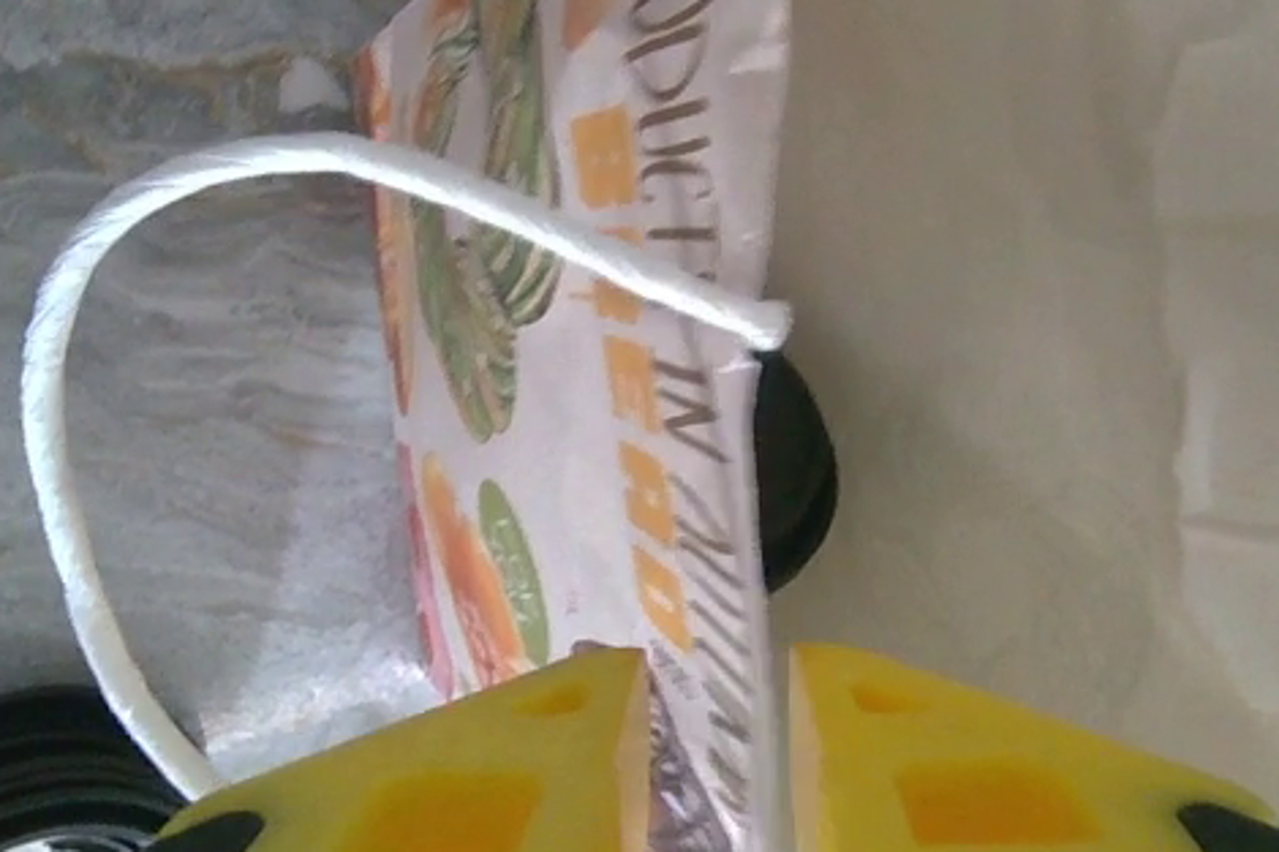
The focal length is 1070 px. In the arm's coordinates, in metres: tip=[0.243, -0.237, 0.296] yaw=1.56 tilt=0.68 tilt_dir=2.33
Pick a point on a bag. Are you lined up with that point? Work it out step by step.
Bag: at (1122, 191)
Spot straight below the gripper: (269, 415)
Offset right in the picture ≈ 0.134 m
Offset up in the picture ≈ 0.057 m
Picture right, in the arm's axes = (cos(yaw), sin(yaw)) = (cos(1.56), sin(1.56)) = (0.011, 1.000)
Picture up, in the arm's axes = (-sin(yaw), cos(yaw)) = (-1.000, 0.011)
Move = offset right × picture right + offset up × picture up = 0.134 × (0.011, 1.000) + 0.057 × (-1.000, 0.011) = (-0.056, 0.135) m
Target = tip + move = (0.243, -0.237) + (-0.056, 0.135) = (0.187, -0.102) m
Length of the move = √((-0.056)² + 0.135²) = 0.146 m
Lined up (within 0.02 m)? 0.146 ≥ 0.02, so no
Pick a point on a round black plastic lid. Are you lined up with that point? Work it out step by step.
Round black plastic lid: at (795, 466)
Spot straight below the gripper: (269, 415)
Offset right in the picture ≈ 0.114 m
Offset up in the picture ≈ -0.009 m
Picture right, in the arm's axes = (cos(yaw), sin(yaw)) = (cos(1.56), sin(1.56)) = (0.011, 1.000)
Picture up, in the arm's axes = (-sin(yaw), cos(yaw)) = (-1.000, 0.011)
Move = offset right × picture right + offset up × picture up = 0.114 × (0.011, 1.000) + (-0.009) × (-1.000, 0.011) = (0.010, 0.114) m
Target = tip + move = (0.243, -0.237) + (0.010, 0.114) = (0.253, -0.123) m
Length of the move = √(0.010² + 0.114²) = 0.114 m
Lined up (within 0.02 m)? 0.114 ≥ 0.02, so no
